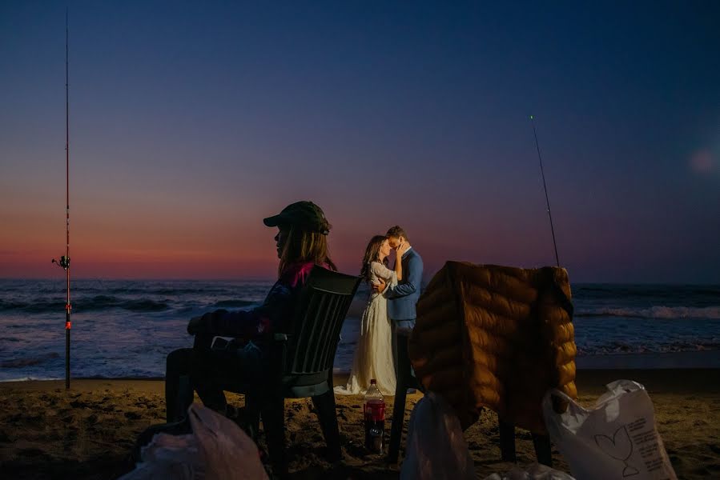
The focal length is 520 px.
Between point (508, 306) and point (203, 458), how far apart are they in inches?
48.8

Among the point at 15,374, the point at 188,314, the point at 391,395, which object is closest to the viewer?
the point at 391,395

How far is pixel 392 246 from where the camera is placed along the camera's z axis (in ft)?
20.0

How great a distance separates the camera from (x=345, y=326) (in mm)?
16125

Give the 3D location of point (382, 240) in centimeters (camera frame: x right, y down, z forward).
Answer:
(26, 0, 601)

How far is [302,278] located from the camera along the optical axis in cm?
285

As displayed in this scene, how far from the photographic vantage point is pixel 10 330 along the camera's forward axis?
13.5 meters

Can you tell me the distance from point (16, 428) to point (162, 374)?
4098 mm

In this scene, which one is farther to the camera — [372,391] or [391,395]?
[391,395]

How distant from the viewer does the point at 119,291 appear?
97.8 ft

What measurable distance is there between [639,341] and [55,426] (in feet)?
39.7

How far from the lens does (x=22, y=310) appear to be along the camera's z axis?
19.7m

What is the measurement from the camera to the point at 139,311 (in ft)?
66.0

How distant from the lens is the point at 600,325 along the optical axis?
51.6ft

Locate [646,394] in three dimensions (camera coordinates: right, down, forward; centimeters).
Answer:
(114, 61, 208)

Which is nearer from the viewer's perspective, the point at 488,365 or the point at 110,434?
the point at 488,365

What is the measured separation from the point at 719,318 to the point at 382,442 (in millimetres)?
18723

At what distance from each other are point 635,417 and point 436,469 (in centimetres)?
80

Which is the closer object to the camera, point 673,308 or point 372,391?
point 372,391

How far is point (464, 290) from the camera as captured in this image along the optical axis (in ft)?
6.77

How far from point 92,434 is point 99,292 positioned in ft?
93.7

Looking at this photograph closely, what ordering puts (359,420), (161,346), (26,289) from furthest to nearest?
1. (26,289)
2. (161,346)
3. (359,420)

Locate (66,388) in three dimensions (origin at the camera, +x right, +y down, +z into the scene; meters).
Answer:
(-3.03, 1.54, 5.42)
